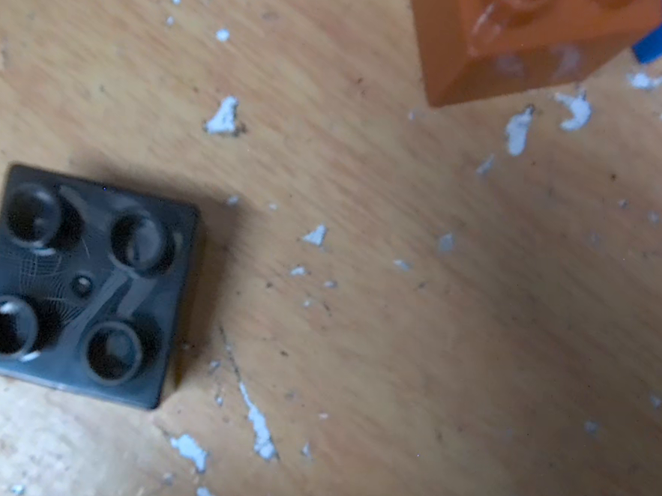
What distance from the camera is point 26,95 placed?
94 millimetres

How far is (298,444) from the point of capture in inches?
3.71

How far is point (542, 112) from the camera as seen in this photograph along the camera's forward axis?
0.370 ft

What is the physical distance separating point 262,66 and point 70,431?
0.076 metres

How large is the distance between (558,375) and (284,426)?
0.177ft

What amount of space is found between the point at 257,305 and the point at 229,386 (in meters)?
0.016

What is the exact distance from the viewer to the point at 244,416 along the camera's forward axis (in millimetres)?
93

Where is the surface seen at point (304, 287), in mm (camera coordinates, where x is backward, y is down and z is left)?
(-99, 7, 6)

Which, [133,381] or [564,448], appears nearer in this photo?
[133,381]

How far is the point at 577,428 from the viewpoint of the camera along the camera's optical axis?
0.105 m

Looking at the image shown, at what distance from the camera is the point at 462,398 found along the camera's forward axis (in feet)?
0.334

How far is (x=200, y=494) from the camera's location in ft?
0.293

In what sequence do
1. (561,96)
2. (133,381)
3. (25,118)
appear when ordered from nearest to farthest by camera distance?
(133,381) < (25,118) < (561,96)

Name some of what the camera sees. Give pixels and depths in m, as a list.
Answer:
- black square brick (85, 286): 0.073 m

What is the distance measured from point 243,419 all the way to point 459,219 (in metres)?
0.056

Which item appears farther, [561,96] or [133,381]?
[561,96]

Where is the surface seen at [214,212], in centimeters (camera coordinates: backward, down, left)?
(-9.8, -0.6, 2.3)

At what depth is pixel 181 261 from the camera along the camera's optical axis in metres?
0.077
